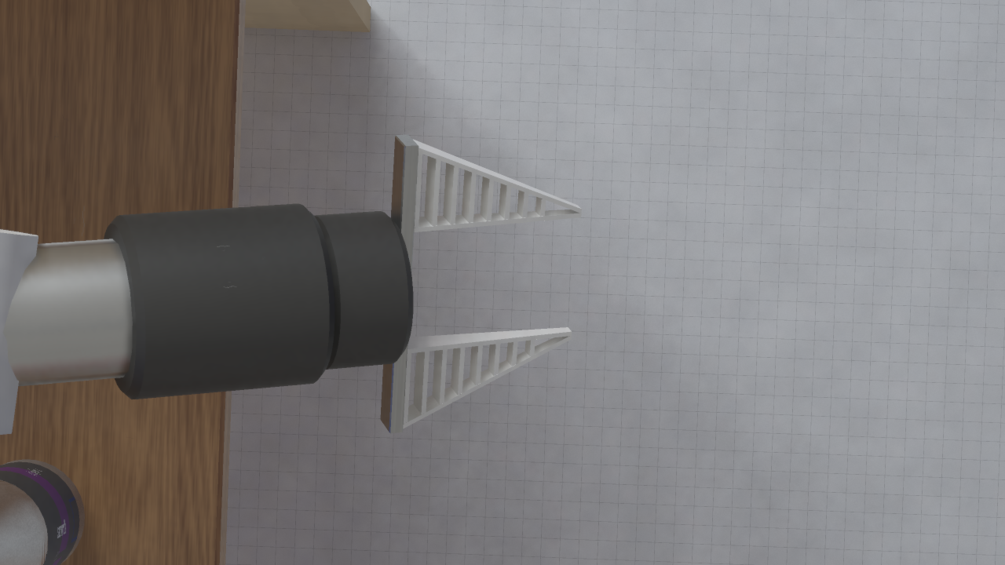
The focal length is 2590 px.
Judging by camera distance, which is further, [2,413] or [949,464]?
[949,464]

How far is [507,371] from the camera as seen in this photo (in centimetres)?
106.5

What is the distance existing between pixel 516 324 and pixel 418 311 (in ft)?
0.260

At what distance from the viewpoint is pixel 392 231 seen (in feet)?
3.326

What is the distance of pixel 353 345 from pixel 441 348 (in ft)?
0.174

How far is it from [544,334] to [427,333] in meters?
1.013

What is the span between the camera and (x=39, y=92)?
1188mm

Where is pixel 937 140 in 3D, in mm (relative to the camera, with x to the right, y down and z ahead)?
(347, -114, 2071)

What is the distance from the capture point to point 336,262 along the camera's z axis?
0.999m

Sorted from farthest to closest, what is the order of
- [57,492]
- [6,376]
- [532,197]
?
1. [532,197]
2. [57,492]
3. [6,376]

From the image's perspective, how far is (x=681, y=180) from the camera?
2.072 meters

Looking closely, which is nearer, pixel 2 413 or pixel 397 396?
pixel 2 413

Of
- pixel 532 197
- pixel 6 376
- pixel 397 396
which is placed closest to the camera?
pixel 6 376

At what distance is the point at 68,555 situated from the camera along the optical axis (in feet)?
3.867

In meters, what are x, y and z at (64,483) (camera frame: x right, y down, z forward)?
(-0.198, 0.091, 1.173)

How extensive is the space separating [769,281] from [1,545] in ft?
3.631

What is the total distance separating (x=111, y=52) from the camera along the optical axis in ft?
3.896

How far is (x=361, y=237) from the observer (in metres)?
1.008

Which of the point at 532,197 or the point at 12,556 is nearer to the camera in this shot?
the point at 12,556

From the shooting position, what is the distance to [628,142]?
207.2 cm

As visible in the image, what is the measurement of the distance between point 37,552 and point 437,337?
7.51 inches

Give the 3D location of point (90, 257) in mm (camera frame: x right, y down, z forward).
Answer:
(-155, -9, 978)

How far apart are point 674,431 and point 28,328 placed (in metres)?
1.162
